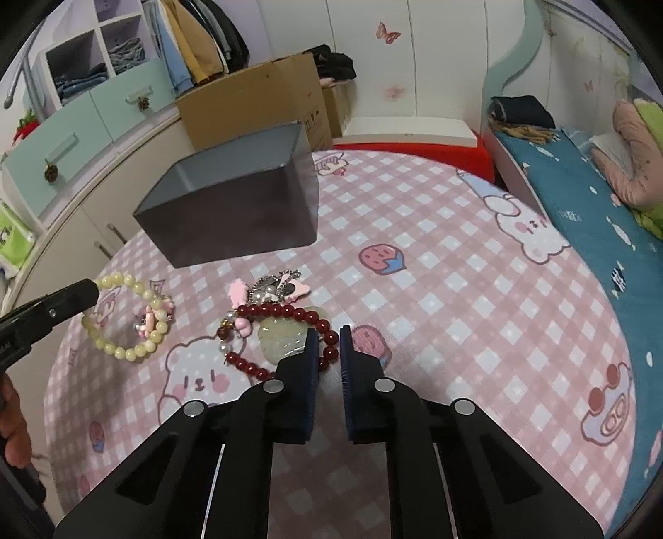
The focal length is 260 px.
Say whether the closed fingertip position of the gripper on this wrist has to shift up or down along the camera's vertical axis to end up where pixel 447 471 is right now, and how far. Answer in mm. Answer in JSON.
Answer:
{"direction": "down", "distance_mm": 21}

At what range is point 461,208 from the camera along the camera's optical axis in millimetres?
188

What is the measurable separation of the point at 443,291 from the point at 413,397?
9.3cm

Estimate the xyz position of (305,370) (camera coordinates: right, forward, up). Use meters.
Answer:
(-0.008, 0.090, -0.034)

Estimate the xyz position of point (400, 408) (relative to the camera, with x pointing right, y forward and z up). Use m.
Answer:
(0.022, 0.066, -0.039)

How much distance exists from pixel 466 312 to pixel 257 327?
0.129 meters

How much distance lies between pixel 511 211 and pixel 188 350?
279 mm

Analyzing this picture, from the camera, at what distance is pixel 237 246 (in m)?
0.193

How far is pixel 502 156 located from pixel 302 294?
119.9 cm

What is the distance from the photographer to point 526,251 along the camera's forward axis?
0.149m

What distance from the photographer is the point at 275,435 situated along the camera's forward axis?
6.4cm

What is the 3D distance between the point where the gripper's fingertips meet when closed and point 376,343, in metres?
0.027

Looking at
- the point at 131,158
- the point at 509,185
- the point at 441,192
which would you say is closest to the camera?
the point at 441,192

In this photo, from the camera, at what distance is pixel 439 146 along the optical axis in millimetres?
969

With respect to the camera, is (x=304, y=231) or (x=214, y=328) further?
(x=304, y=231)

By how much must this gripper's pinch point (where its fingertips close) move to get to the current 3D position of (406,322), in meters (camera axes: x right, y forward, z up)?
(0.044, 0.011, 0.010)

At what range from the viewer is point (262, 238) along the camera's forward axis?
187mm

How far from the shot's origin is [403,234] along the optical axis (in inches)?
7.18

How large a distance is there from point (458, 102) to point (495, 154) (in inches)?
15.02

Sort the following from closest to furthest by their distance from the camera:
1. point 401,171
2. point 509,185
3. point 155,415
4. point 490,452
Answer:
point 490,452 < point 155,415 < point 401,171 < point 509,185

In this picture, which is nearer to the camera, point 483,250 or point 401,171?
point 483,250

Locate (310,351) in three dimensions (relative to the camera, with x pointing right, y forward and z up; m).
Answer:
(-0.007, 0.102, -0.031)

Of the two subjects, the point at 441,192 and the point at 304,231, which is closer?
the point at 304,231

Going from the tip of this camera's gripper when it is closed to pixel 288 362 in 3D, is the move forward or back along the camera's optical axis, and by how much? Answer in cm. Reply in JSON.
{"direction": "back", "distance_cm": 3.6}

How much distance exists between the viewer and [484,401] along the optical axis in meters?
0.102

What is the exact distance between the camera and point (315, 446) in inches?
4.22

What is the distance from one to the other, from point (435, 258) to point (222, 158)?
21.6 cm
